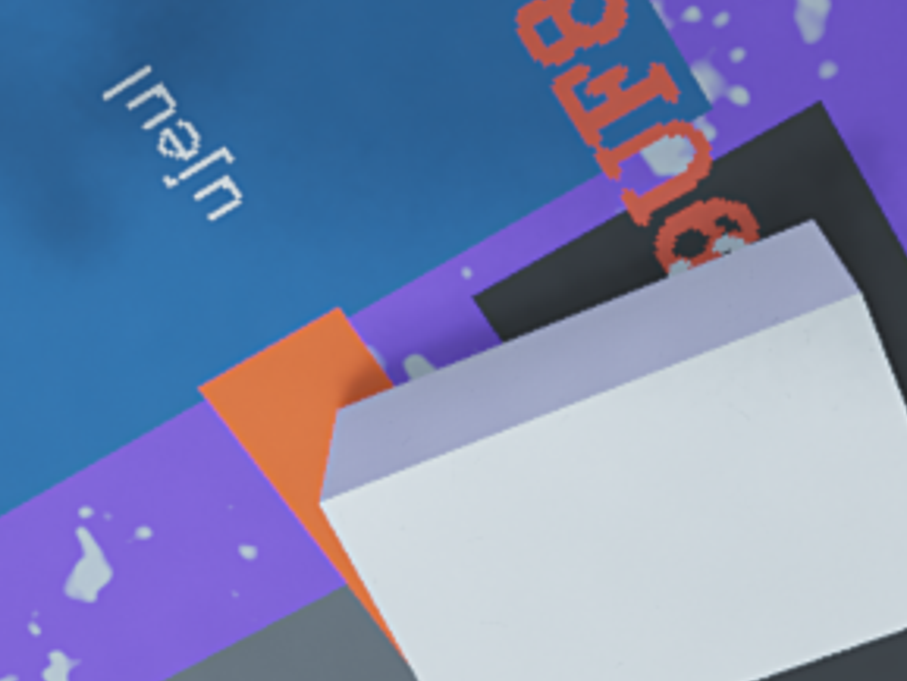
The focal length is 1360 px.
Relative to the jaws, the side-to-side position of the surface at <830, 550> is 3 cm right.
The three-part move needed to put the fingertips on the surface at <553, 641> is 1 cm right, 3 cm down and 2 cm forward.
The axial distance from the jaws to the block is 2 cm.
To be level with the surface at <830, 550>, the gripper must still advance 2 cm.
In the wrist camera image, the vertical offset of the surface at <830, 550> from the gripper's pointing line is 2 cm down.
